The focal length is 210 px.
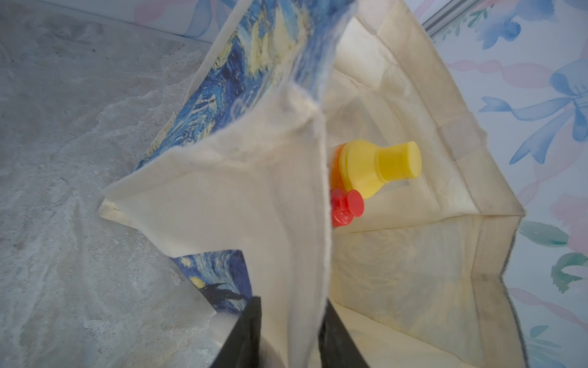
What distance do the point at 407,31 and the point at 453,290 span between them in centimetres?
24.7

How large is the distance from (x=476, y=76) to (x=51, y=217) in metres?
0.797

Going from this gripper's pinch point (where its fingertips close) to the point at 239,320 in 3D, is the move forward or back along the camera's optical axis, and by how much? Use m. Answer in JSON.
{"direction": "back", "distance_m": 0.018}

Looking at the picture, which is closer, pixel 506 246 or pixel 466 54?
pixel 506 246

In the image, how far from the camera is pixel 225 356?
0.061m

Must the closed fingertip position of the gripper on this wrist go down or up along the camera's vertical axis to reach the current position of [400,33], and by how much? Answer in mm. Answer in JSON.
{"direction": "up", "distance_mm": 157}

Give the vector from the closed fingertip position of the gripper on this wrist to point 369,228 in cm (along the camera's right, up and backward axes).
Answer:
(12.9, -1.1, -23.6)

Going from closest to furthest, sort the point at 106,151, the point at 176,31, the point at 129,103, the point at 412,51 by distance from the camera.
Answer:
the point at 412,51 → the point at 106,151 → the point at 129,103 → the point at 176,31

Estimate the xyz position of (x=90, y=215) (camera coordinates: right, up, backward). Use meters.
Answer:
(-0.216, -0.028, -0.223)

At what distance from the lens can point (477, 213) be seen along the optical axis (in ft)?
0.743

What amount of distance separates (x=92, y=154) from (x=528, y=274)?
828 mm

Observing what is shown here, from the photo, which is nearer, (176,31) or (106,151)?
(106,151)

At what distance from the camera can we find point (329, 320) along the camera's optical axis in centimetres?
7.5

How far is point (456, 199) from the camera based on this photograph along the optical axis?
0.224 m

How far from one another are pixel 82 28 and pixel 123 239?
0.832ft

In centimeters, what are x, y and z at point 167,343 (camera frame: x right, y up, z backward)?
(-14.0, -16.8, -23.6)

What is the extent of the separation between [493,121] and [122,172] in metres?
0.733

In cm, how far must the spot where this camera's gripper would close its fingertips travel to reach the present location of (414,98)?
20.1

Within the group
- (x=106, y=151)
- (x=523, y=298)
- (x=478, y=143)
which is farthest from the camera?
(x=523, y=298)

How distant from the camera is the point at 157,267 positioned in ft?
0.806

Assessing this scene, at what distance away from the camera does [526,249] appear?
46.3cm

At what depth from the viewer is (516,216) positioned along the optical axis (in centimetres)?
21.6

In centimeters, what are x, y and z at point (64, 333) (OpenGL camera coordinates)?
(-21.4, -13.0, -19.4)

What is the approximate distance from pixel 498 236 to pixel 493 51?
1.595 feet

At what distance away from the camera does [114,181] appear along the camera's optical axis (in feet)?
0.792

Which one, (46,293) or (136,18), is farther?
(136,18)

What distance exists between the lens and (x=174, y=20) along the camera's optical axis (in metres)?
0.326
